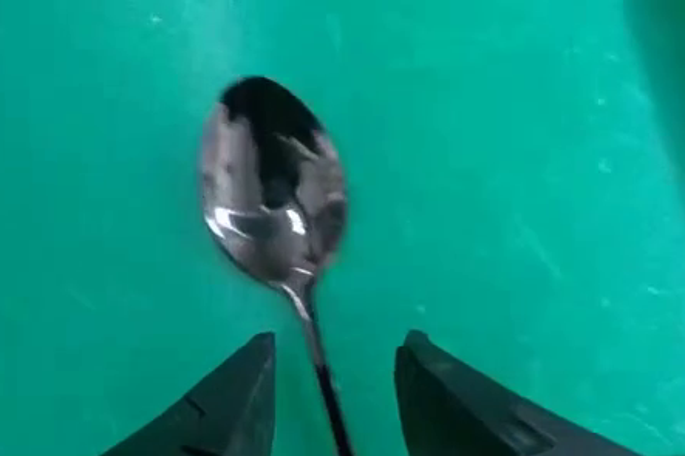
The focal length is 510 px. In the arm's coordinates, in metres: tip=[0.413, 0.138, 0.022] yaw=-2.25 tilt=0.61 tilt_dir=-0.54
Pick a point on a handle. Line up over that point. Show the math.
Handle: pixel (330, 407)
Spot straight below the gripper: (350, 373)
Error right in the picture: about -0.006 m
Error up in the picture: about -0.009 m
Picture right, in the arm's axes = (cos(yaw), sin(yaw)) = (cos(-2.25), sin(-2.25)) = (-0.628, -0.778)
Picture up, in the arm's axes = (-sin(yaw), cos(yaw)) = (0.778, -0.628)
Move = error right * picture right + error up * picture up = -0.006 * (-0.628, -0.778) + (-0.009) * (0.778, -0.628) = (-0.003, 0.010) m
Target = tip + move = (0.413, 0.138) + (-0.003, 0.010) = (0.410, 0.148) m
Distance to move = sqrt((-0.003)^2 + 0.010^2) = 0.010 m
Lined up before moving (within 0.02 m)? 0.010 < 0.02, so yes
